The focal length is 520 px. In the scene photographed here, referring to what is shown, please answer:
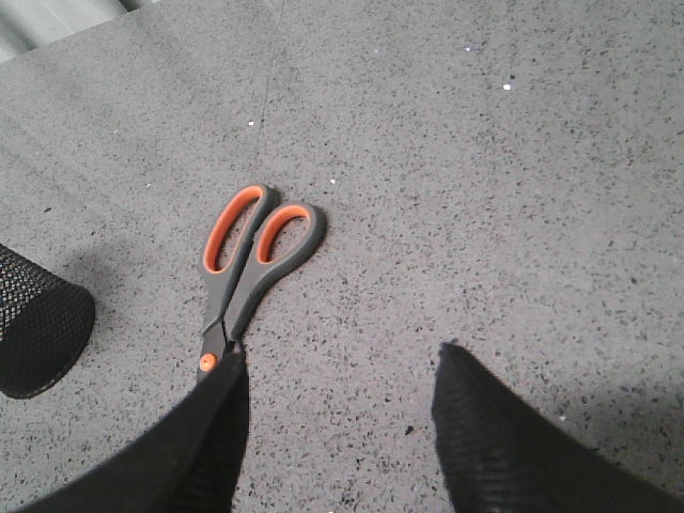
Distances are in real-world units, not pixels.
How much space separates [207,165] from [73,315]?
139mm

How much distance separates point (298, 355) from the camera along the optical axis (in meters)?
0.28

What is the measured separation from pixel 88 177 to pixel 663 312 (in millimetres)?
426

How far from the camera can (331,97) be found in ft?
1.25

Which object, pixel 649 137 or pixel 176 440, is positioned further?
pixel 649 137

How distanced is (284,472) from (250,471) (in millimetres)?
19

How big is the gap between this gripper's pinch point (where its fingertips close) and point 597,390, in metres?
0.14

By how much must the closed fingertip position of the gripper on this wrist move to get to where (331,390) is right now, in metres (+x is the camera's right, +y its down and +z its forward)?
(-0.008, 0.040, 0.142)

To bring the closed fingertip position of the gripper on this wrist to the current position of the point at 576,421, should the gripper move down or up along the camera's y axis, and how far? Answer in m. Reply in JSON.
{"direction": "down", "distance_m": 0.039}

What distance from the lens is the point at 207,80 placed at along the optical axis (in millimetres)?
457

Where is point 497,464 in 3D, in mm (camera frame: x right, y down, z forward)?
(22, 33, 78)

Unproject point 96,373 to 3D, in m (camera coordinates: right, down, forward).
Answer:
(-0.154, 0.079, 0.326)

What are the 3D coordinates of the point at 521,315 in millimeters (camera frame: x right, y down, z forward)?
(81, 33, 242)

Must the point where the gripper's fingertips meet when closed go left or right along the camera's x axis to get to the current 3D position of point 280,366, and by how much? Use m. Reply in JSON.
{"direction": "left", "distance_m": 0.035}

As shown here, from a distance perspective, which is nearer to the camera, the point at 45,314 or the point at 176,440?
the point at 176,440

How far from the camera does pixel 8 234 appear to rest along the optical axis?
449 millimetres

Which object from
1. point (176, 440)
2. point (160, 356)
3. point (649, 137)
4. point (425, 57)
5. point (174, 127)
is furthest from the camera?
point (174, 127)

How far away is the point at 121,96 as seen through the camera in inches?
19.72

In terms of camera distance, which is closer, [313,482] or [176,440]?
[176,440]

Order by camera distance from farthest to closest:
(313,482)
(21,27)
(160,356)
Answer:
(21,27) → (160,356) → (313,482)

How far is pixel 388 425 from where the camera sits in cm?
23.9

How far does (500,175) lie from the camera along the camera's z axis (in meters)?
0.29

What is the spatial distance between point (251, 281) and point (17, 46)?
570 mm

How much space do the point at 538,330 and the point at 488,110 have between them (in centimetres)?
14.3

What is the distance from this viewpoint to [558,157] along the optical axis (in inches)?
10.99

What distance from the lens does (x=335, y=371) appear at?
0.865 feet

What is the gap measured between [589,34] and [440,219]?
5.84 inches
